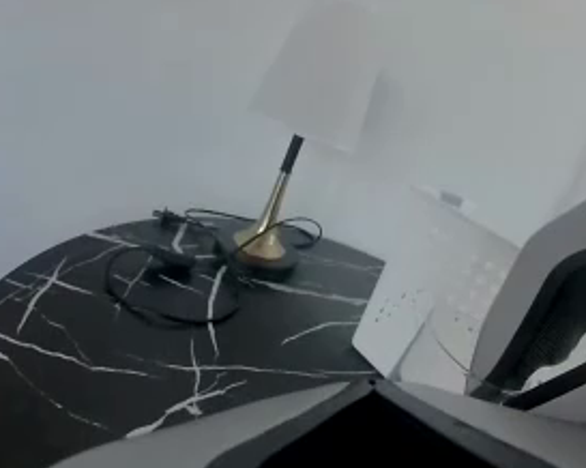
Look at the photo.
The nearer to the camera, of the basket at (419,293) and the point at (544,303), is the point at (544,303).
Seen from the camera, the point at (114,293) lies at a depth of 34.6 cm.
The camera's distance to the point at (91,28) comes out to 46.9 cm.
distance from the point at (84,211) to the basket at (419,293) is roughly 62.8 cm
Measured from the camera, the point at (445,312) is 28.5 cm away.
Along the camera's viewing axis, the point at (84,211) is 61.4 cm out.
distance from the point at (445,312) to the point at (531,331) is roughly 19.1 cm
